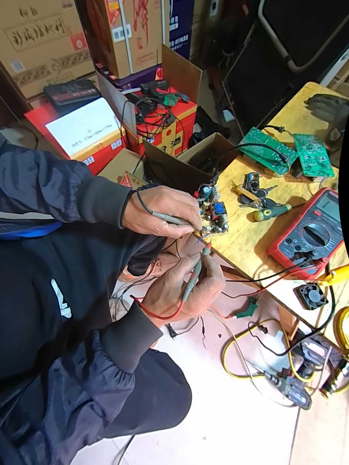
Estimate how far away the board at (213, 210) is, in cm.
36.6
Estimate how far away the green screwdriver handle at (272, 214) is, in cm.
37.8
